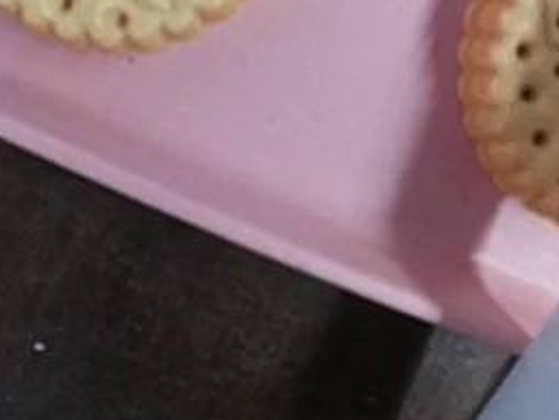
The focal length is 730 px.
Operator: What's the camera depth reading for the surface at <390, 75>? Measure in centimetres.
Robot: 9.6
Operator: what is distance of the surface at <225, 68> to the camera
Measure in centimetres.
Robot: 9.5
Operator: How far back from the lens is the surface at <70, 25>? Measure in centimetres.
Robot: 8.5
